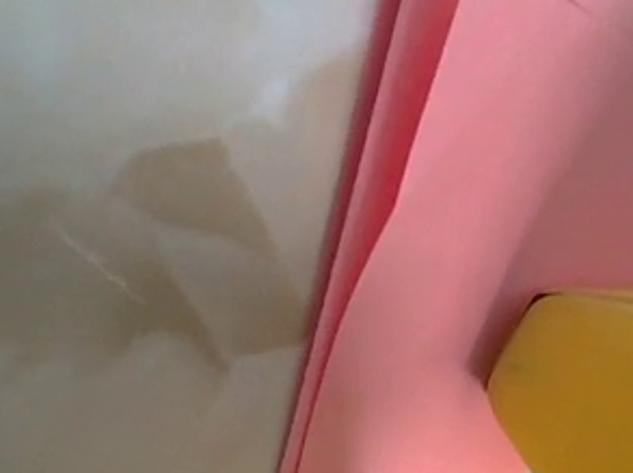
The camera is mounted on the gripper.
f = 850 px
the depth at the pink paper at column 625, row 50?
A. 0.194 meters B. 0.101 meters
B.
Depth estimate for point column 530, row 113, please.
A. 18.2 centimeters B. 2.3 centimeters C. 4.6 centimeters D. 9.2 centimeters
D.
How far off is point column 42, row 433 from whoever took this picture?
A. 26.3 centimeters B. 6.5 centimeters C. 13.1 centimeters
B.
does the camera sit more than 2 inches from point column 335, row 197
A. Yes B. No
A.
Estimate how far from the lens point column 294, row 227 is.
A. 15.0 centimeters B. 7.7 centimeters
B.
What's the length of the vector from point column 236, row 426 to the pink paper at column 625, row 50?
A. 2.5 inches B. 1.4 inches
A.
